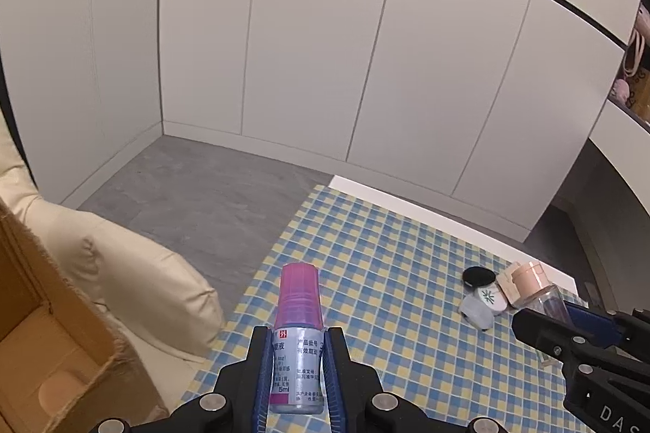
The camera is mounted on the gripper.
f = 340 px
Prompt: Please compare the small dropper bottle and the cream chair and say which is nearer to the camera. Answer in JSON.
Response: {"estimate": "small dropper bottle"}

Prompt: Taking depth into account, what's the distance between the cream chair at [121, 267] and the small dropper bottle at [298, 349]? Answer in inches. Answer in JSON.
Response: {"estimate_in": 12}

